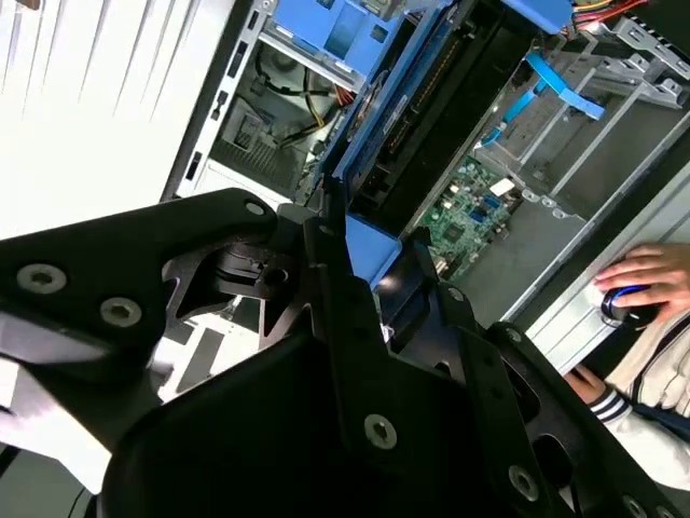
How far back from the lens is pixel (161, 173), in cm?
Approx. 34.7 cm
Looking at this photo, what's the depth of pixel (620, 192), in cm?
Approx. 35.4 cm
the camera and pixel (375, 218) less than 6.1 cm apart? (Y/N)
N
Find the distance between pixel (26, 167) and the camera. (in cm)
Approx. 52.3 cm
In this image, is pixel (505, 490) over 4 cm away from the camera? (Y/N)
Y
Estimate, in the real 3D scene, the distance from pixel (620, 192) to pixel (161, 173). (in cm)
Approx. 38.1 cm
